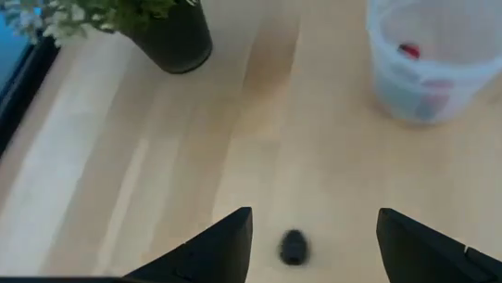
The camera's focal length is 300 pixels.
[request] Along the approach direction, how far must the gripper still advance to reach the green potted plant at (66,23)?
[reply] 11.3 centimetres
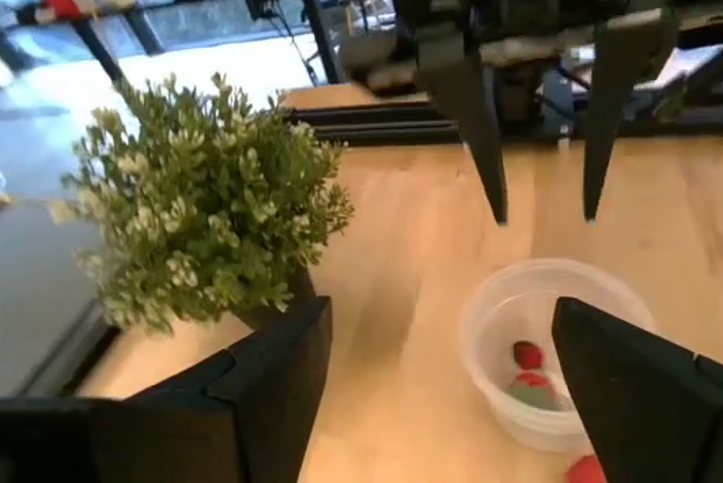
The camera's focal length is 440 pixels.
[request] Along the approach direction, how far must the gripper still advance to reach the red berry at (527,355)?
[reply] 17.4 centimetres
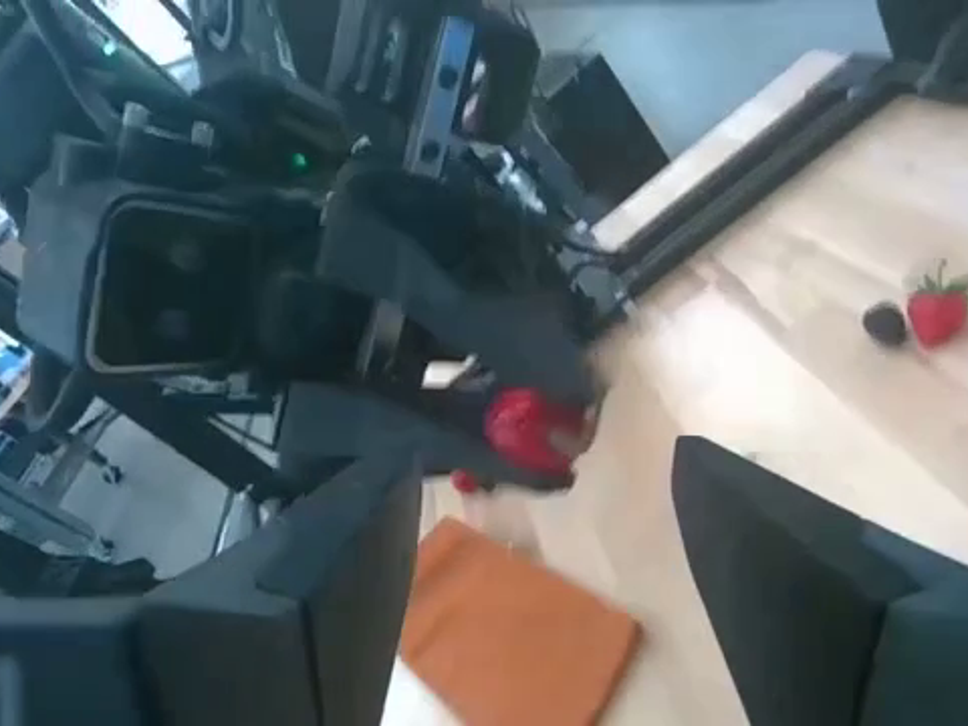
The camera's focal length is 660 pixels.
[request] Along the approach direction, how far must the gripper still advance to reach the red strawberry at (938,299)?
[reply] 28.6 centimetres
